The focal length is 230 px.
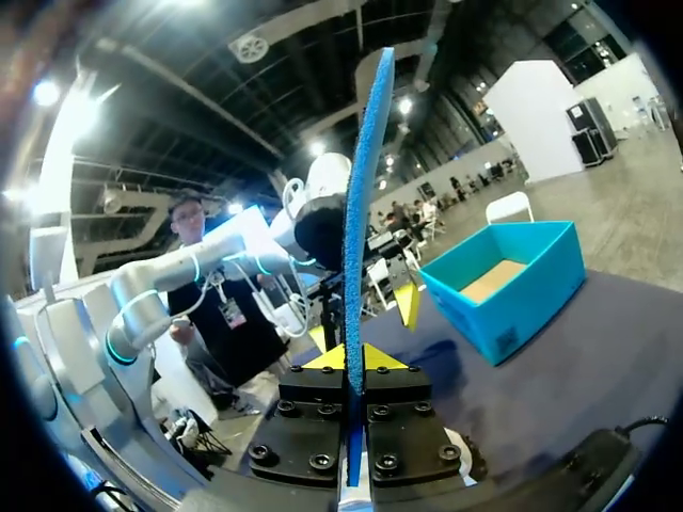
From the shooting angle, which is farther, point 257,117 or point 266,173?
point 266,173

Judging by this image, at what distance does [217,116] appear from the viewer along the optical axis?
11.859ft

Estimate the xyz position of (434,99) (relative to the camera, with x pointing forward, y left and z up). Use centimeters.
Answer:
(594.6, -271.3, 563.6)

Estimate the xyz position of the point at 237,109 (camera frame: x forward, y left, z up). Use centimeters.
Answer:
(379.8, 277.9, 357.4)

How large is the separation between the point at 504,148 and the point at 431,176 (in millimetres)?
2603

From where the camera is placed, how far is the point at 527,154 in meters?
3.859

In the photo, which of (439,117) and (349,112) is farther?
(439,117)

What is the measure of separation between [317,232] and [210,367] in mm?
2928

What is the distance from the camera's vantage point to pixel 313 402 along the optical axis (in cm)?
6.9

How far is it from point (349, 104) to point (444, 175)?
3.699 m

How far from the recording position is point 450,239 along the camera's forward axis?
4400mm

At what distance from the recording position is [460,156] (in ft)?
20.500

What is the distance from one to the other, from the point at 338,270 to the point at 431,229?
566.8cm

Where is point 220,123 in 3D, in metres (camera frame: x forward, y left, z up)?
(3.838, 3.222, 3.296)

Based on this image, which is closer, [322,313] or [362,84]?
[322,313]

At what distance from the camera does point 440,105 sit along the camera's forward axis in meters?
5.923

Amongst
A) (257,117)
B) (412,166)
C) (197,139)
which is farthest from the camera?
(412,166)

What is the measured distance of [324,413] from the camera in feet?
0.201

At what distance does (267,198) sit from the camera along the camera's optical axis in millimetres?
6798

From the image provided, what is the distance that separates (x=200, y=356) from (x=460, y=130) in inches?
336.03

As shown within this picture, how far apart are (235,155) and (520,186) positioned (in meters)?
7.779

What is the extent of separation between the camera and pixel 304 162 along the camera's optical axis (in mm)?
6345

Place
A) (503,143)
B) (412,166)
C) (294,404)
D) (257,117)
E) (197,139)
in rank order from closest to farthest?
(294,404), (197,139), (257,117), (503,143), (412,166)
